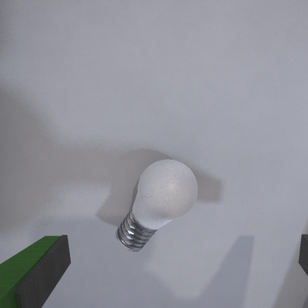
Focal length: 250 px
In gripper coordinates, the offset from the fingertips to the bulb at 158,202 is 0.011 m to the left, 0.014 m up and 0.012 m forward.
